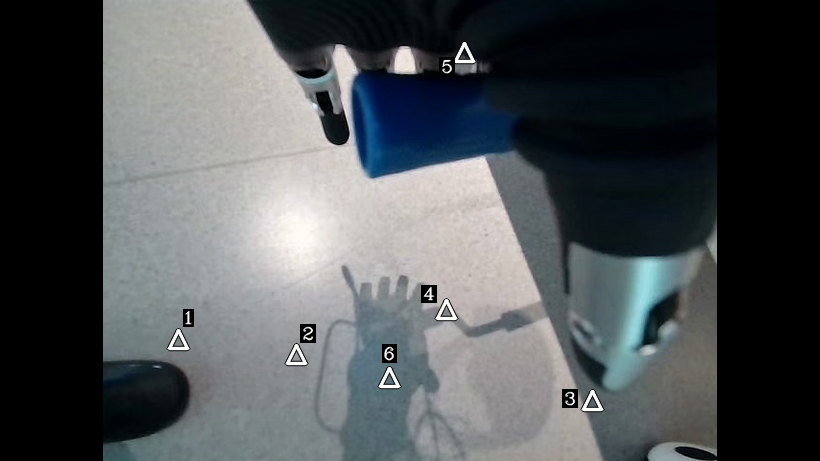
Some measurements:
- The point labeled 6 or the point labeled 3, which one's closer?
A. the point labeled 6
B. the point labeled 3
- A
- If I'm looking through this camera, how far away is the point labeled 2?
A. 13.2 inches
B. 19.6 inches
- A
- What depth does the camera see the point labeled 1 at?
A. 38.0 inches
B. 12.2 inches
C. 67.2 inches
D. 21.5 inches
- B
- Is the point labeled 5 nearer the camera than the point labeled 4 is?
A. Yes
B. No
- A
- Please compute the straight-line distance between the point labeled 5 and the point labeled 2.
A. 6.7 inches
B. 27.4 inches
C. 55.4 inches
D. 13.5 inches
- D
